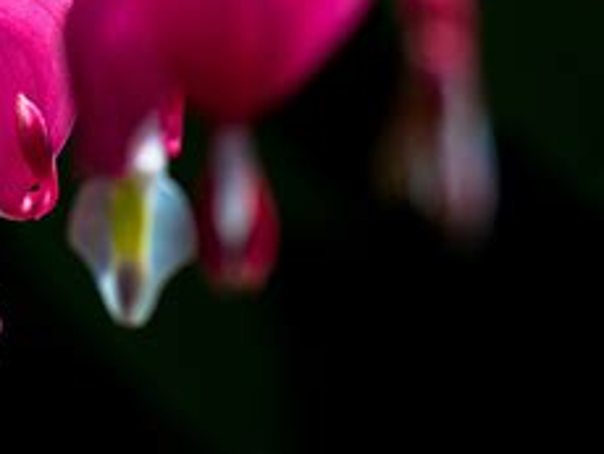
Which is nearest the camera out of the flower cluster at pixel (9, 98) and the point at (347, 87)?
The flower cluster at pixel (9, 98), it seems.

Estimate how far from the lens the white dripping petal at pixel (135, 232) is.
Close to 11.7 inches.

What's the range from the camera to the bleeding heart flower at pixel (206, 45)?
Approximately 10.7 inches.

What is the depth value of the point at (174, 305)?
Its depth is about 15.2 inches.

